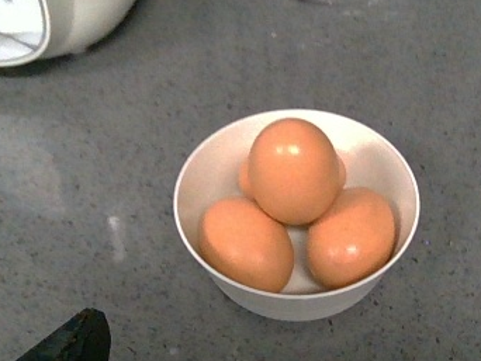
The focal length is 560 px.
(1) What depth would a depth sensor at the camera report for the white bowl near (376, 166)? Give it in cm.
Solution: 29.4 centimetres.
(2) Right or left: which way to slide the gripper toward the white bowl?
Solution: Looks like right.
